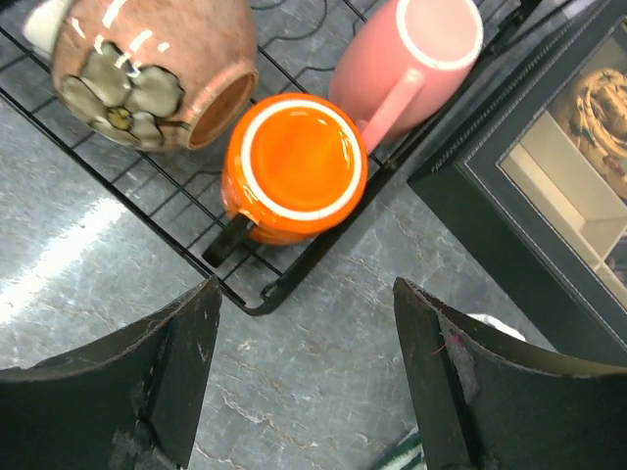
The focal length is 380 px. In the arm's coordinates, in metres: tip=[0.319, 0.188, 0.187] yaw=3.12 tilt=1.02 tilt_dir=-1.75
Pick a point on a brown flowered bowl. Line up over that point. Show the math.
Brown flowered bowl: at (158, 73)
Spot straight below the gripper: (259, 289)
Gap right in the image: about -0.065 m
Gap up in the image: about 0.108 m
Image right, in the arm's axes = (cos(yaw), sin(yaw)) = (cos(3.12), sin(3.12)) = (-1.000, 0.022)
Image up, in the arm's axes = (-sin(yaw), cos(yaw)) = (-0.022, -1.000)
Move = gap right * image right + gap up * image up = -0.065 * (-1.000, 0.022) + 0.108 * (-0.022, -1.000) = (0.063, -0.109) m
Goal = tip + move = (0.319, 0.188) + (0.063, -0.109) = (0.382, 0.079) m
Distance to move = sqrt(0.063^2 + (-0.109)^2) = 0.126 m
Already lined up (within 0.02 m)? 0.126 >= 0.02, so no
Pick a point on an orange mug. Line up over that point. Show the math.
Orange mug: at (295, 175)
Spot straight below the gripper: (259, 289)
Gap right in the image: about 0.008 m
Gap up in the image: about 0.064 m
Image right, in the arm's axes = (cos(yaw), sin(yaw)) = (cos(3.12), sin(3.12)) = (-1.000, 0.022)
Image up, in the arm's axes = (-sin(yaw), cos(yaw)) = (-0.022, -1.000)
Move = gap right * image right + gap up * image up = 0.008 * (-1.000, 0.022) + 0.064 * (-0.022, -1.000) = (-0.009, -0.064) m
Goal = tip + move = (0.319, 0.188) + (-0.009, -0.064) = (0.310, 0.124) m
Distance to move = sqrt((-0.009)^2 + (-0.064)^2) = 0.065 m
Already lined up (within 0.02 m)? 0.065 >= 0.02, so no
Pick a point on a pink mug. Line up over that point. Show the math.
Pink mug: at (414, 53)
Spot straight below the gripper: (259, 289)
Gap right in the image: about 0.074 m
Gap up in the image: about 0.135 m
Image right, in the arm's axes = (cos(yaw), sin(yaw)) = (cos(3.12), sin(3.12)) = (-1.000, 0.022)
Image up, in the arm's axes = (-sin(yaw), cos(yaw)) = (-0.022, -1.000)
Move = gap right * image right + gap up * image up = 0.074 * (-1.000, 0.022) + 0.135 * (-0.022, -1.000) = (-0.077, -0.133) m
Goal = tip + move = (0.319, 0.188) + (-0.077, -0.133) = (0.242, 0.055) m
Distance to move = sqrt((-0.077)^2 + (-0.133)^2) = 0.154 m
Already lined up (within 0.02 m)? 0.154 >= 0.02, so no
